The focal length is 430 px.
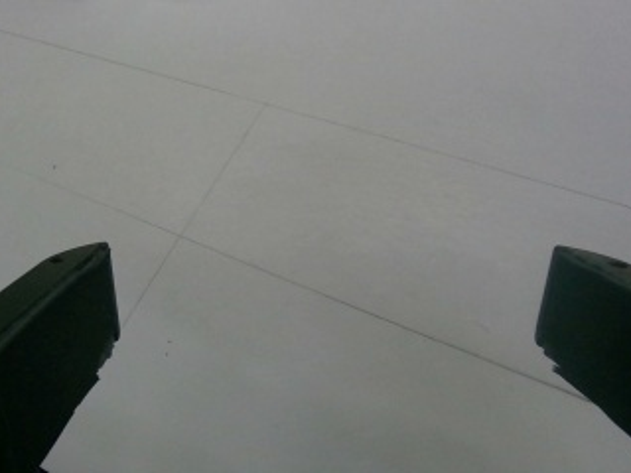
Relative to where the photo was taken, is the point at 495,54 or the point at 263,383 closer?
the point at 263,383

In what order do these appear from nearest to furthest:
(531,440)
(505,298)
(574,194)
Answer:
(531,440) → (505,298) → (574,194)

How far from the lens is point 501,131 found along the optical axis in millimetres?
229

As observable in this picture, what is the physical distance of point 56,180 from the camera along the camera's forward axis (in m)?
0.223

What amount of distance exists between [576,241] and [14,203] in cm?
27.8

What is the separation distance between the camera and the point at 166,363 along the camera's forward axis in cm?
17.6

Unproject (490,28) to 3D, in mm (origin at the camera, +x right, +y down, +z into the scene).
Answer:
(105, -126, 267)

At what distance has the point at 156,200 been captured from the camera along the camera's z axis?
0.215 m

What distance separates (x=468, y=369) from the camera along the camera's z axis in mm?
173

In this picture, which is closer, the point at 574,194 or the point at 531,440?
the point at 531,440

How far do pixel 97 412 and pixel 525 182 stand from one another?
21.8 centimetres

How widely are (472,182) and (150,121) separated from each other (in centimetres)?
17.8

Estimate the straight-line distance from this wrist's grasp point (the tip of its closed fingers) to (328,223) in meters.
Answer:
0.094

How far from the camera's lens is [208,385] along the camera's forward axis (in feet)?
0.564

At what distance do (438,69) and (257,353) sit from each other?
0.188 metres

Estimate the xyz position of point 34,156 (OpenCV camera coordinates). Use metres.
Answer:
(-0.160, -0.046, 0.232)

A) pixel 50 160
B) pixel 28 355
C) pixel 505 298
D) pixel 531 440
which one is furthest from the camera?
pixel 50 160

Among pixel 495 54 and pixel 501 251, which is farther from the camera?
pixel 495 54

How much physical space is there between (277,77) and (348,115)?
0.052 metres

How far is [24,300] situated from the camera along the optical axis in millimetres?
66

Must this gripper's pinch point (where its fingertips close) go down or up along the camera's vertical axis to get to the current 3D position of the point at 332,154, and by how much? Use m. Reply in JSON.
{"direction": "up", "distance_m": 0.049}

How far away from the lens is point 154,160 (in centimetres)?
22.7

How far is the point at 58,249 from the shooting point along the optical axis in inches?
7.99

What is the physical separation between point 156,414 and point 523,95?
0.241 metres

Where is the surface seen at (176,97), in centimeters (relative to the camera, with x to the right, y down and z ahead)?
(-8.3, -8.3, 24.9)

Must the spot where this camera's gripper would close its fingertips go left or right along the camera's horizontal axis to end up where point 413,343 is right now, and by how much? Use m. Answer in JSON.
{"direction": "right", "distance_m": 0.039}

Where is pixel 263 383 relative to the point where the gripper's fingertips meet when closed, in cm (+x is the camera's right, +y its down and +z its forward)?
(-2.2, 5.3, 5.9)
